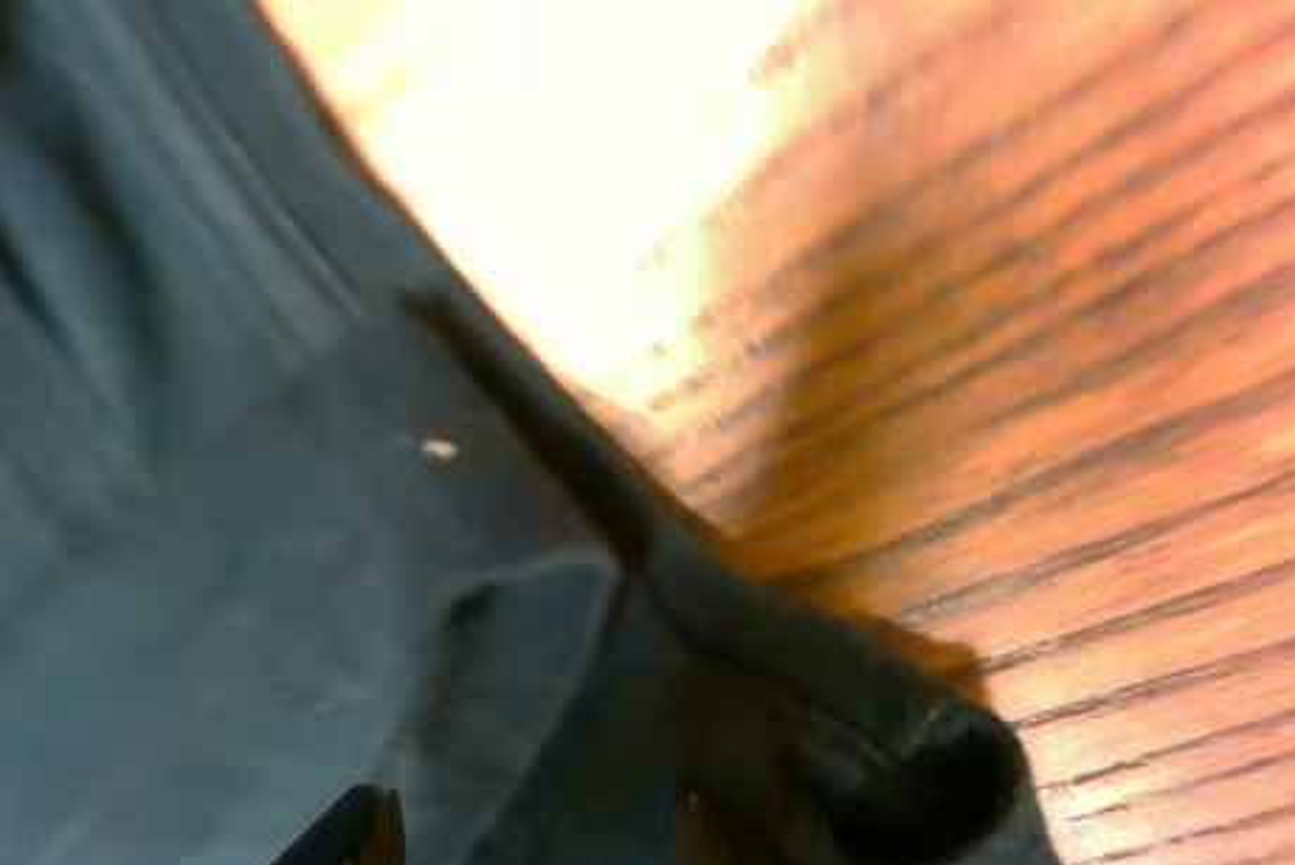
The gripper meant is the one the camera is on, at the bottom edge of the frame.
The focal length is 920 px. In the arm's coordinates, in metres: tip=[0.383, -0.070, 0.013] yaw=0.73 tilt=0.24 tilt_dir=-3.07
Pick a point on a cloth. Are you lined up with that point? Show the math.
Cloth: at (85, 593)
Spot straight below the gripper: (561, 741)
Error right in the picture ≈ -0.067 m
Error up in the picture ≈ 0.014 m
Picture right, in the arm's axes = (cos(yaw), sin(yaw)) = (cos(0.73), sin(0.73)) = (0.745, 0.667)
Picture up, in the arm's axes = (-sin(yaw), cos(yaw)) = (-0.667, 0.745)
Move = error right × picture right + error up × picture up = -0.067 × (0.745, 0.667) + 0.014 × (-0.667, 0.745) = (-0.059, -0.034) m
Goal = tip + move = (0.383, -0.070) + (-0.059, -0.034) = (0.324, -0.104) m
Length of the move = √((-0.059)² + (-0.034)²) = 0.068 m
Lined up (within 0.02 m)? 0.068 ≥ 0.02, so no
